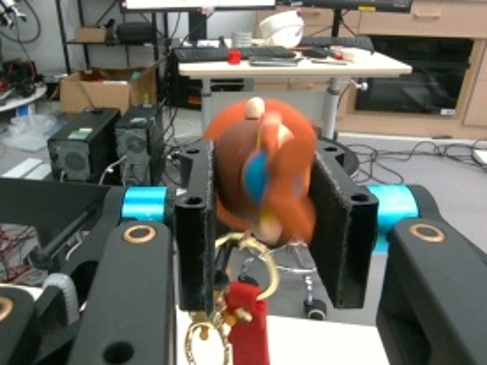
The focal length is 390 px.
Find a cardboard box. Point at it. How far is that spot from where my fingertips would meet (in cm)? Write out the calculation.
Where the fingertips would meet: at (249, 180), depth ≈ 11.2 cm
Cardboard box: at (120, 87), depth ≈ 232.7 cm
Forward = object depth - fingertip depth = 232.7 - 11.2 = 221.5 cm
Right of the fingertips ≈ -60.4 cm
Down from the fingertips ≈ -43.5 cm
Straight-line distance = √(forward² + right² + down²) = √(221.5² + (-60.4)² + (-43.5)²) = 233.7 cm
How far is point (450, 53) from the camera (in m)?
2.164
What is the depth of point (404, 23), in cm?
209.7
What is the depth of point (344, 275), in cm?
8.0
